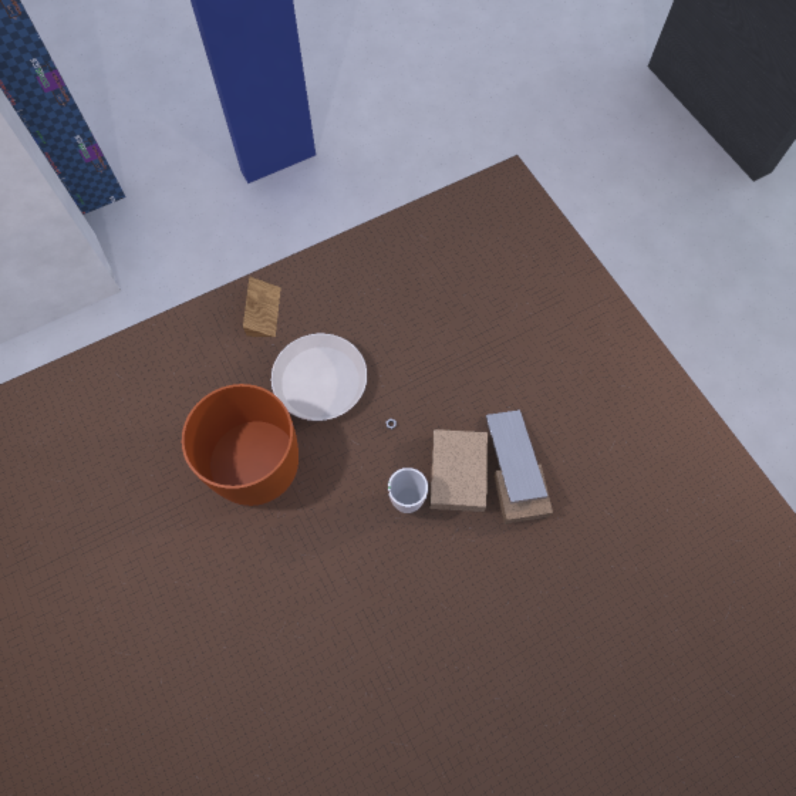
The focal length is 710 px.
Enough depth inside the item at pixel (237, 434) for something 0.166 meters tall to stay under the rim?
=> No
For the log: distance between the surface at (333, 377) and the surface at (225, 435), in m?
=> 0.168 meters
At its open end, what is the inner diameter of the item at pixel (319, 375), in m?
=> 0.129 meters
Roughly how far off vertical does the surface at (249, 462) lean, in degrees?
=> 90°
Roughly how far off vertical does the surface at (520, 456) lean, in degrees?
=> 75°
